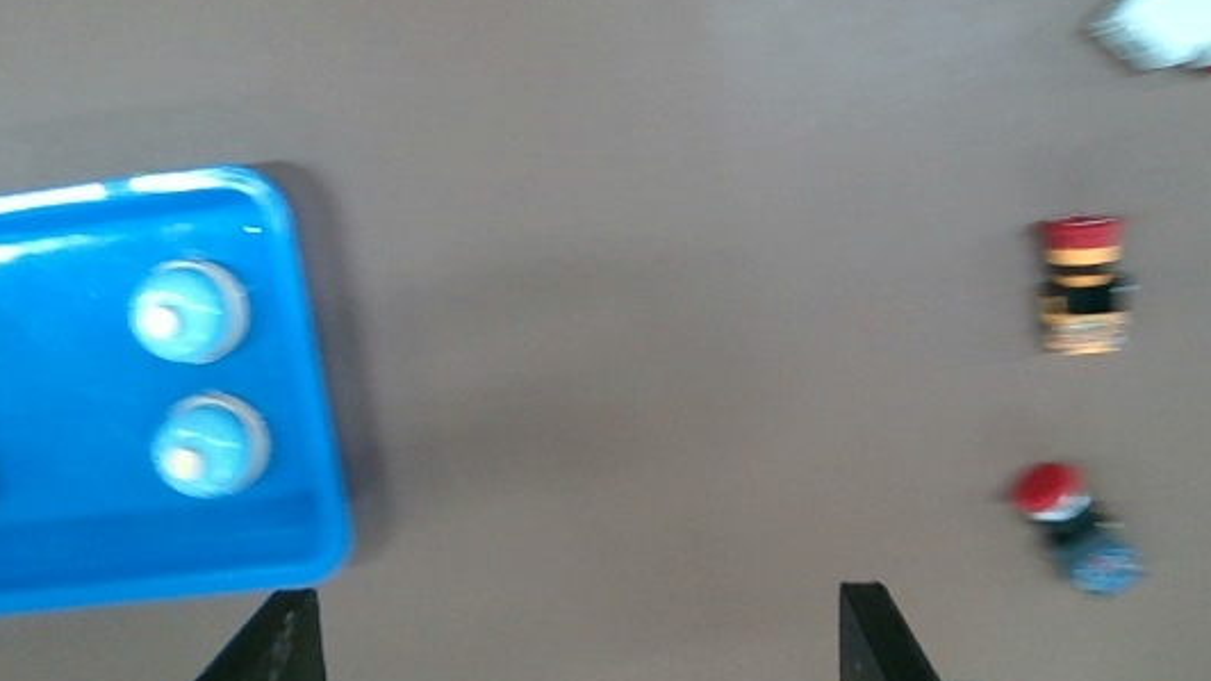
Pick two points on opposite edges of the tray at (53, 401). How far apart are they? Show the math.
Real span ≈ 26.6 cm
Edges: (90, 186), (130, 599)
Apparent span = √((130 − 90)² + (599 − 186)²) = 415 px
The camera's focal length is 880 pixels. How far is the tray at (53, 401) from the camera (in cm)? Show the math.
Distance = focal length × real span / apparent span = 880 × 26.6 / 415 = 56.4 cm
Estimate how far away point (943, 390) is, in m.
0.534
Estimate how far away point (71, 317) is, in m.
0.561
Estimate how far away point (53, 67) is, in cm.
53.8
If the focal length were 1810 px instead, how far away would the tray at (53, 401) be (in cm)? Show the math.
Distance = focal length × real span / apparent span = 1810 × 26.6 / 415 = 116.0 cm
